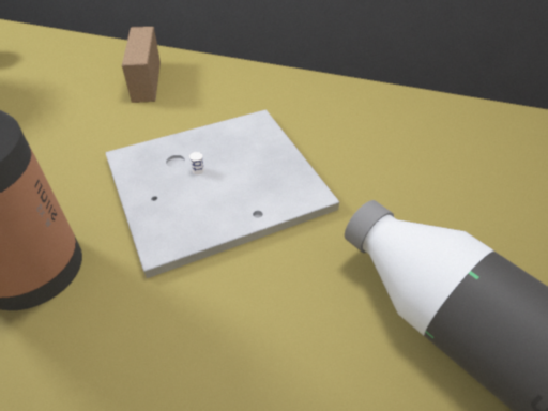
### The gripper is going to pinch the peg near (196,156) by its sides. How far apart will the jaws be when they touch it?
0.4 inches.

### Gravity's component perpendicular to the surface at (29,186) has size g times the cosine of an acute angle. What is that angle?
90 deg.

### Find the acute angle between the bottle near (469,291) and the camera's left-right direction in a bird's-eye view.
49 deg.

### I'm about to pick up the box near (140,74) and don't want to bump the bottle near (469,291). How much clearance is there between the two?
9.4 inches.

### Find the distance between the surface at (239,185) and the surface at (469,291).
6.8 inches.

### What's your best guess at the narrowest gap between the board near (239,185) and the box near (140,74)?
2.6 inches.

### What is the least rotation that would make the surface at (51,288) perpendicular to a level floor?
0 deg.

